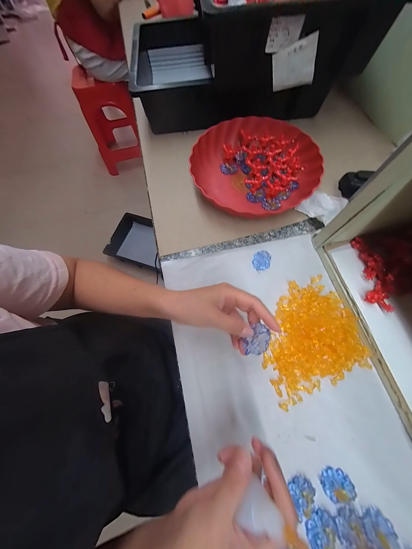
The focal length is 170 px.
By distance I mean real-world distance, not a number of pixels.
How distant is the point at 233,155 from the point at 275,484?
1.516 feet

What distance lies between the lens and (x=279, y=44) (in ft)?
0.88

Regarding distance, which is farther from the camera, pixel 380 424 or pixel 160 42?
pixel 160 42

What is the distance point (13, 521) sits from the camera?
11.8cm

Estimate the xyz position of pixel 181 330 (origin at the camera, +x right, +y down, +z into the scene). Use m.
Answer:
(-0.039, 0.089, 0.276)

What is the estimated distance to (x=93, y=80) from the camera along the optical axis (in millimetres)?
991

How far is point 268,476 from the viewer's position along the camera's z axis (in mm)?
150

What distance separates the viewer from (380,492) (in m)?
0.21

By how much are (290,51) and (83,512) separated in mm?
608

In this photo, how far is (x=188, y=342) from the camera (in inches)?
10.75

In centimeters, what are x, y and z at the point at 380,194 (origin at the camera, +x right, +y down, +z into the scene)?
(19.3, -8.8, 19.1)

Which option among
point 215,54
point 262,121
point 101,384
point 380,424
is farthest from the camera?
point 262,121

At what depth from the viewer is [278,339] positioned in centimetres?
26.7

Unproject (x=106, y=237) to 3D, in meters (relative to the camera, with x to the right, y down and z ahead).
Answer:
(-0.857, -0.323, 1.498)

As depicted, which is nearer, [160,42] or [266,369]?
[266,369]

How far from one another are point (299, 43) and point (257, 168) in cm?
17.2

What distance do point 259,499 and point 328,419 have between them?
0.503ft

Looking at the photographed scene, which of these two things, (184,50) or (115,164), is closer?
(184,50)

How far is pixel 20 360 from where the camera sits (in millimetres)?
155

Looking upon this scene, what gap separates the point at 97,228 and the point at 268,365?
1.64 metres

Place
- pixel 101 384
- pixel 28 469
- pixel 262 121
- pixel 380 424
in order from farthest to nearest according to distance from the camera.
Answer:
pixel 262 121, pixel 380 424, pixel 101 384, pixel 28 469

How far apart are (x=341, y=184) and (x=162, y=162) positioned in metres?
0.49

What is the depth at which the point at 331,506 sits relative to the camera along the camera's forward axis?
0.666ft
